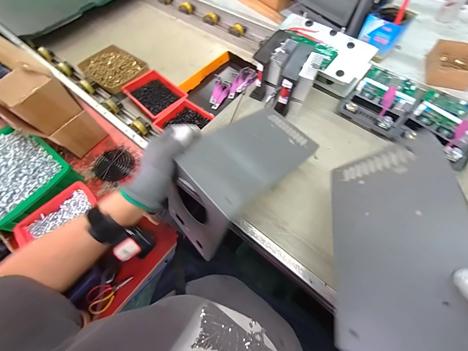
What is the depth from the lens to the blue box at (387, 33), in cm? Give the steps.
Edges: (409, 10), (374, 60)
True span across the line of sight ≈ 18.3 cm
Span in the image = √((409 − 374)² + (60 − 10)²) = 61 px
Focal length ≈ 210 px
Depth = focal length × true span / span in the image = 210 × 18.3 / 61 = 63.0 cm
